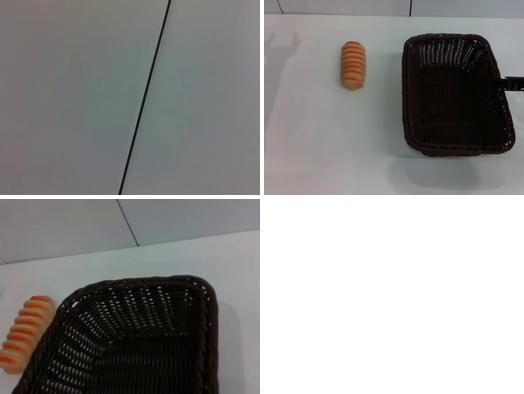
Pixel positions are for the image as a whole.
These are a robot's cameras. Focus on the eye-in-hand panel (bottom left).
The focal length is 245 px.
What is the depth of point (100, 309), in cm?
34.3
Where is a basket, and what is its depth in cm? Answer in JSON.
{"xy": [141, 340], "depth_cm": 37.2}
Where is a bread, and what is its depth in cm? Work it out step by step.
Pixel: (24, 333)
Edges: (4, 371), (46, 296)
Size in the image = sqrt((46 - 4)^2 + (371 - 296)^2) = 86 px
True size ≈ 13.8 cm
Distance = focal length * true size / size in the image = 245 * 13.8 / 86 = 39.3 cm
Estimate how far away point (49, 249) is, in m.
0.57
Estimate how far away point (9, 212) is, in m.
0.49
